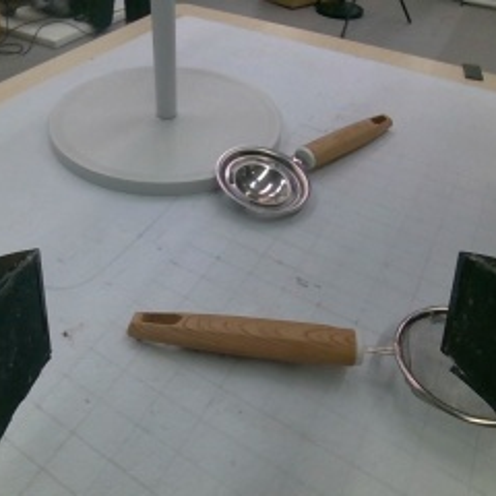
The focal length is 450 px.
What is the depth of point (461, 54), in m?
2.15
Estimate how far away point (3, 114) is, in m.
0.42
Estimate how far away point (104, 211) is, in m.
0.33
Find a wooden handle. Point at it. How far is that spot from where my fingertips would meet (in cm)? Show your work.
Where the fingertips would meet: pixel (239, 277), depth ≈ 11.4 cm
Wooden handle: pixel (240, 335), depth ≈ 23.1 cm
Ahead = object depth − fingertip depth = 23.1 − 11.4 = 11.7 cm
Right of the fingertips ≈ 1.1 cm
Down from the fingertips ≈ 3.8 cm
Straight-line distance = √(ahead² + right² + down²) = √(11.7² + 1.1² + 3.8²) = 12.4 cm
